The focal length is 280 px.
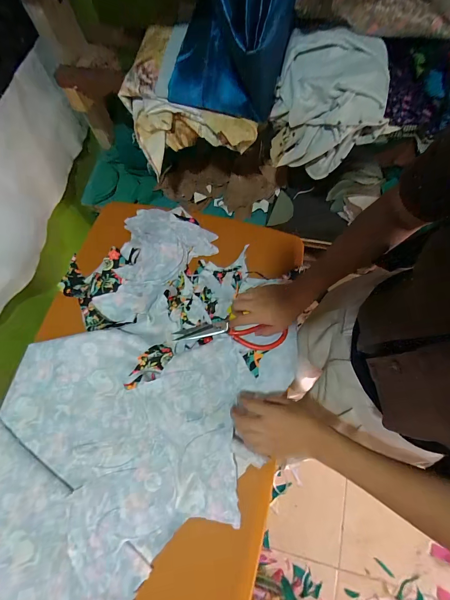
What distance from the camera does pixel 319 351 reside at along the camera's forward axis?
0.604m

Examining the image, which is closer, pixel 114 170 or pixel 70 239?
pixel 114 170

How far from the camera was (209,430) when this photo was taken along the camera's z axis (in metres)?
0.457

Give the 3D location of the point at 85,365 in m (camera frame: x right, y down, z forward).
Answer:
(-0.257, 0.120, 0.525)

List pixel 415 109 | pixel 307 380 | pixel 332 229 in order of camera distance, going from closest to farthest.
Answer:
pixel 415 109
pixel 332 229
pixel 307 380

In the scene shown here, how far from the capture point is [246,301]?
0.507 metres

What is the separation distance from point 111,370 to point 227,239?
34.9 cm

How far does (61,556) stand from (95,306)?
39.0cm

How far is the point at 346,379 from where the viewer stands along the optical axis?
46.6 centimetres

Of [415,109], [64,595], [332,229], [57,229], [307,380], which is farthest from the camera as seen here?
[307,380]

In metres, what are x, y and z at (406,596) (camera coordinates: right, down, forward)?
(0.598, 0.979, 0.941)

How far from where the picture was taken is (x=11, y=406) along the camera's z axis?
0.507m

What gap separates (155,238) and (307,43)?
413 mm

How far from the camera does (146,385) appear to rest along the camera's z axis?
0.493 metres

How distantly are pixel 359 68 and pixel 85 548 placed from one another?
83.4 cm

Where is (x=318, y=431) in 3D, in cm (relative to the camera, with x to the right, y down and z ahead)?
(12.8, 17.9, 38.8)

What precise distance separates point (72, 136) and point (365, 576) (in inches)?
64.58

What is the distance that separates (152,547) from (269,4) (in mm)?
790

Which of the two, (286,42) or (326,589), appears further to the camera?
(326,589)

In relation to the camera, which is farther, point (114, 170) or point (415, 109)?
point (114, 170)

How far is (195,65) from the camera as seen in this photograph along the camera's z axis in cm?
50.1

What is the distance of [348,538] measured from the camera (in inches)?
39.32

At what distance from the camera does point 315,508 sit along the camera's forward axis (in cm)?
104.2
